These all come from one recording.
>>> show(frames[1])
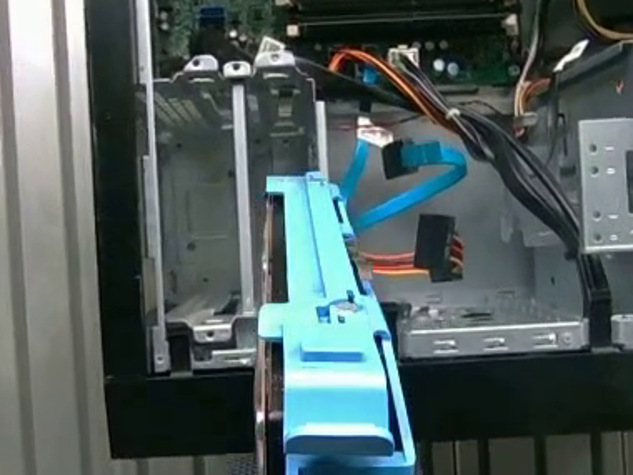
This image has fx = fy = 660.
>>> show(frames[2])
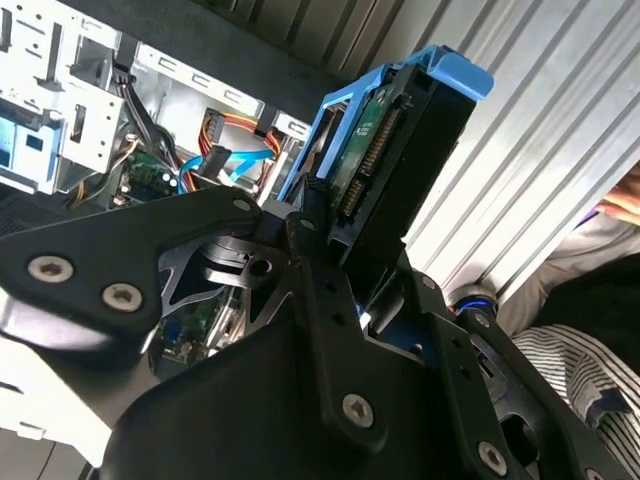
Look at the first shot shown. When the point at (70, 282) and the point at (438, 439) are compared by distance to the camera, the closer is the point at (438, 439).
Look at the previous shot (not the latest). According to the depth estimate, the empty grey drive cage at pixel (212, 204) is 0.45 m from the camera.
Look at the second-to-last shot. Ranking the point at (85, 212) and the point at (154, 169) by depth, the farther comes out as the point at (85, 212).
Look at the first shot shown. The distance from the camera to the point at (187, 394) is 0.28 m.
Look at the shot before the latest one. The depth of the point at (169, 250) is 0.45 m.
